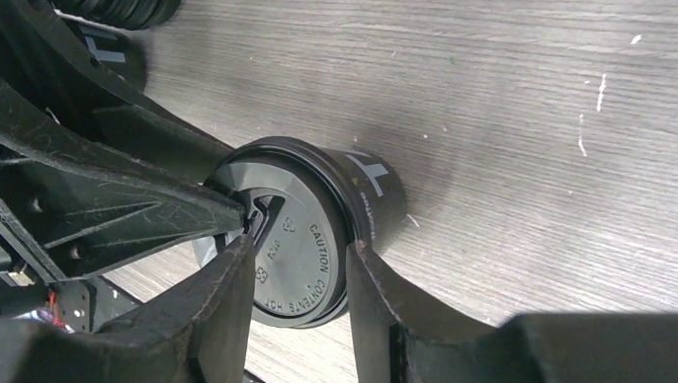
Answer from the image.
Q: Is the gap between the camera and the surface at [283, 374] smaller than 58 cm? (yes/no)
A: yes
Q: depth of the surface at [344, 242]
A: 17.1 cm
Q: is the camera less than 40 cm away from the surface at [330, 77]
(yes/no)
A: yes
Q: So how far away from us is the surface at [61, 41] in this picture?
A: 16.7 cm
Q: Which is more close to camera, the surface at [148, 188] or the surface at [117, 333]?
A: the surface at [117, 333]
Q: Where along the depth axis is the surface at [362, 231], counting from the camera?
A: 17.4 cm
